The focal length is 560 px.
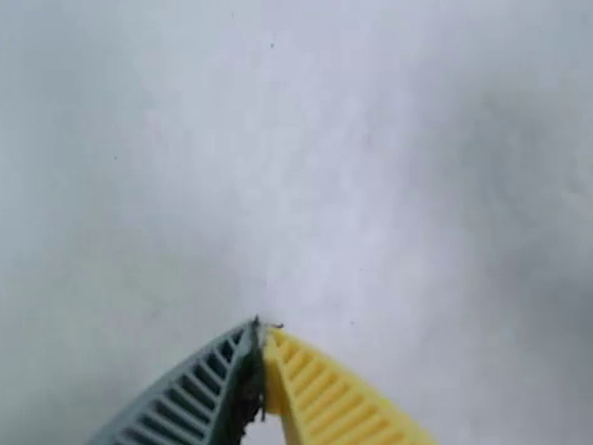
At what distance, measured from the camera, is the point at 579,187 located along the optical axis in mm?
178

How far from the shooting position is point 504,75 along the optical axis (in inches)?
7.52

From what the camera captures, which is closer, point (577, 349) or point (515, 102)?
point (577, 349)

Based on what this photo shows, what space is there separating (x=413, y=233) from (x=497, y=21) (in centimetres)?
8.1

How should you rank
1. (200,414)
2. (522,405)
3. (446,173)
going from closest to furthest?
(200,414) → (522,405) → (446,173)

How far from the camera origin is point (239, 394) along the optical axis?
4.36 inches

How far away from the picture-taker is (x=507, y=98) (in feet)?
0.618

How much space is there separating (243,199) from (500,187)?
0.083 m

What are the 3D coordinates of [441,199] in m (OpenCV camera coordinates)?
(0.047, -0.007, 0.181)

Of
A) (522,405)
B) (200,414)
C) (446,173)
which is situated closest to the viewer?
(200,414)

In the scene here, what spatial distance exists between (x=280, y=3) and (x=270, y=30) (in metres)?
0.011

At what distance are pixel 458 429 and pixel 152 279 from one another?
10.4cm

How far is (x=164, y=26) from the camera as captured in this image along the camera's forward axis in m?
0.206

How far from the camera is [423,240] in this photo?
17.7 cm

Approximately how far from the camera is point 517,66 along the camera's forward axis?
0.628 ft

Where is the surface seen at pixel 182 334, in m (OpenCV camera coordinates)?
(-0.036, 0.035, 0.174)

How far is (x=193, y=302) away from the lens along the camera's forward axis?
0.177 m

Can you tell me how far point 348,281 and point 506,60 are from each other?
9.3 cm

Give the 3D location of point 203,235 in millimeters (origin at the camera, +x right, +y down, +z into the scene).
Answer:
(-30, 4, 183)

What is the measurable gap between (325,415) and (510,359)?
88 mm

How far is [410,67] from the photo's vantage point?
0.637 feet

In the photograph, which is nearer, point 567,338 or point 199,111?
point 567,338

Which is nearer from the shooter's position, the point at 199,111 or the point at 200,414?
the point at 200,414
